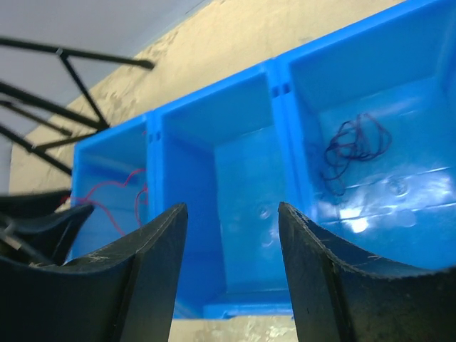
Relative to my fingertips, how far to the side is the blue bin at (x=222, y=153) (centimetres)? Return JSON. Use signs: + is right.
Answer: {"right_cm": -1.5}
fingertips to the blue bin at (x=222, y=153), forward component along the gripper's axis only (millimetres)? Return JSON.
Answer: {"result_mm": 198}
